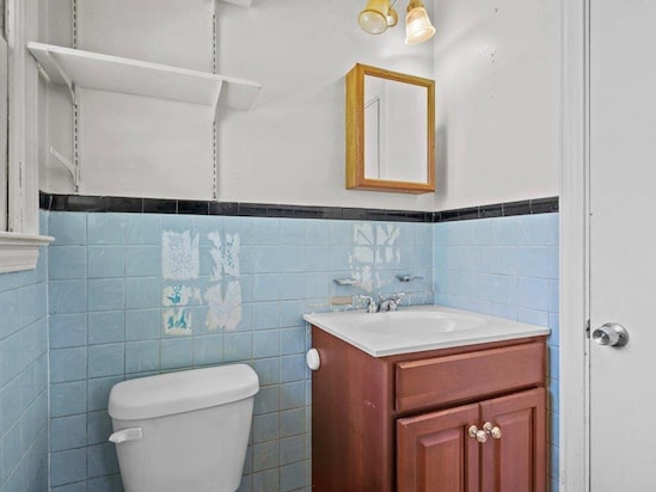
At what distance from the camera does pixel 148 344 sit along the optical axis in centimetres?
123

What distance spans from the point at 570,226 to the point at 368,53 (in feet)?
3.65

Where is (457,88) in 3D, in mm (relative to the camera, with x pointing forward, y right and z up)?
(1619, 582, 712)

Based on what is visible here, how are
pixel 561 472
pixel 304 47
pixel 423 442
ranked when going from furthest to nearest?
pixel 304 47 > pixel 561 472 > pixel 423 442

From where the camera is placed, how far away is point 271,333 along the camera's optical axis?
141 centimetres

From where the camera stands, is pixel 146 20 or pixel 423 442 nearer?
pixel 423 442

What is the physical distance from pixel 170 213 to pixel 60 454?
0.87 meters

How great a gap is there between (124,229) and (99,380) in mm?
517

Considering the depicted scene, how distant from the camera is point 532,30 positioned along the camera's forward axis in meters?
1.30

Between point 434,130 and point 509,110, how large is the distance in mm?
341

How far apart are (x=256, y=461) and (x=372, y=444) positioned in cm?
60

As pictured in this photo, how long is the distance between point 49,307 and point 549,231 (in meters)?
1.69

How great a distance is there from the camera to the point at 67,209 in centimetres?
113

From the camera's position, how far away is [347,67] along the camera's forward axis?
1578 millimetres

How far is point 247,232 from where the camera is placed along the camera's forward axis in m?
1.38

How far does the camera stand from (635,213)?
1.00 meters

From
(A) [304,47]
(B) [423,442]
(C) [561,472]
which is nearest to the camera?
(B) [423,442]

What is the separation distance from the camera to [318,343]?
54.7 inches

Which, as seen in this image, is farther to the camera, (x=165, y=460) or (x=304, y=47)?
(x=304, y=47)

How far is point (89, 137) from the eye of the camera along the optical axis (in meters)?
1.17

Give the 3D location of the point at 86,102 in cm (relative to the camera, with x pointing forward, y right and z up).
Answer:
(117, -82, 49)

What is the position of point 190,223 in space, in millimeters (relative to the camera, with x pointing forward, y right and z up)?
(1289, -511, 82)

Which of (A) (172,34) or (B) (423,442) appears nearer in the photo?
(B) (423,442)
